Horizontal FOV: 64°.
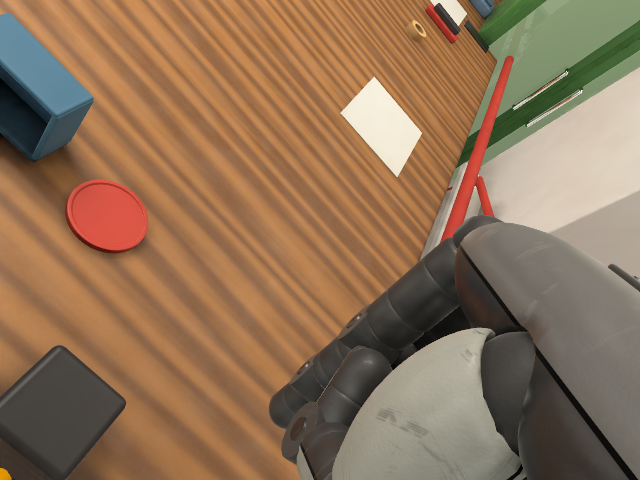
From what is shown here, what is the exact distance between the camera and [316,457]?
4.03 inches

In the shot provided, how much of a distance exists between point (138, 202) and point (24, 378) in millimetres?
304

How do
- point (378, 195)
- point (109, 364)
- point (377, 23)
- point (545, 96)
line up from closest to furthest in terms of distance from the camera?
1. point (109, 364)
2. point (378, 195)
3. point (377, 23)
4. point (545, 96)

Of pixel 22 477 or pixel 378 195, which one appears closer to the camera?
pixel 22 477

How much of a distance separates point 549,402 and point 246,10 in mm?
1169

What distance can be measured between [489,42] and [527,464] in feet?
7.83

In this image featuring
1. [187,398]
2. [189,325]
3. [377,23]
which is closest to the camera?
[187,398]

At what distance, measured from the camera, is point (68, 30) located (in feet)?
2.50

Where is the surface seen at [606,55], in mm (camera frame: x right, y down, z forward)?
(1152, -742, 2046)

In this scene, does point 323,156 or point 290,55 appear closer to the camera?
point 323,156

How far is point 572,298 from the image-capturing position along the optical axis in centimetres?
7.4

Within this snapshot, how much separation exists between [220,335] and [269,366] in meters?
0.09

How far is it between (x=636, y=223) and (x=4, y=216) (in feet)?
3.81

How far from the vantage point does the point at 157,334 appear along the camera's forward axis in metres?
0.64

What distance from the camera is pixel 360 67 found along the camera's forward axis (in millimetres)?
1328

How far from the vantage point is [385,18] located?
1.58 m

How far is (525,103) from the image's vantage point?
7.407 feet

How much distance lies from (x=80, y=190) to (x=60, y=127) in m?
0.09

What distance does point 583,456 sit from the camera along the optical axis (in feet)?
0.18

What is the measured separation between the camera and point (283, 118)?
3.321ft

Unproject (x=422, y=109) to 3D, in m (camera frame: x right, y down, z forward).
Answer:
(0.295, -0.376, 1.465)

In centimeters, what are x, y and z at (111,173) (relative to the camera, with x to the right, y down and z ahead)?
(-28.7, -9.2, 70.0)
